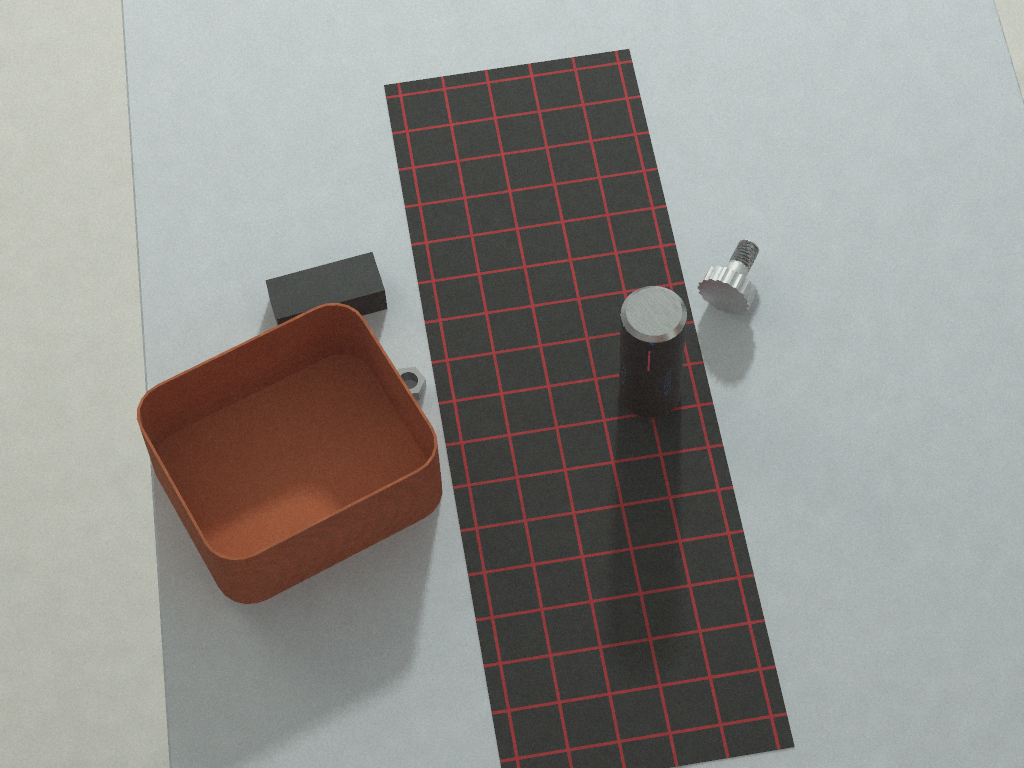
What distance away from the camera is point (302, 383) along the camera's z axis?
6.655ft

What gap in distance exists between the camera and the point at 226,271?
2089 millimetres

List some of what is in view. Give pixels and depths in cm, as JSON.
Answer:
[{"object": "block", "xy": [329, 287], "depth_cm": 204.2}, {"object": "can", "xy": [651, 351], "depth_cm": 190.4}]

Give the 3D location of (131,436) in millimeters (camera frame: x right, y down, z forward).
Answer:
(-443, 61, 2769)

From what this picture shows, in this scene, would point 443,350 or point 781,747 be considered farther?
point 443,350

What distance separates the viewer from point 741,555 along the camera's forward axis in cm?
194.2

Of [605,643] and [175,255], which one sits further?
[175,255]

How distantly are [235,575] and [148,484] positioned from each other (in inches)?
34.54

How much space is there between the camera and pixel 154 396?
1944mm

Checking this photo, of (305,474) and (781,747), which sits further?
(305,474)

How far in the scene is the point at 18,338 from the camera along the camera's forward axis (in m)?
2.838

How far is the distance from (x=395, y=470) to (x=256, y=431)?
12.5 centimetres

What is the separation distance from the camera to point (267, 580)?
1.906m

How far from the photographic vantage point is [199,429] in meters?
2.009

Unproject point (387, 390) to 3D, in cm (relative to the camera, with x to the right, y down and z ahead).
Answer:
(-10.5, 0.5, 200.5)

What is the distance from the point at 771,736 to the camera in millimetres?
1864

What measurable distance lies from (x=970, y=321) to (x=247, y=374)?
0.621 metres

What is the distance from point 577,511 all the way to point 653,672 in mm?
155
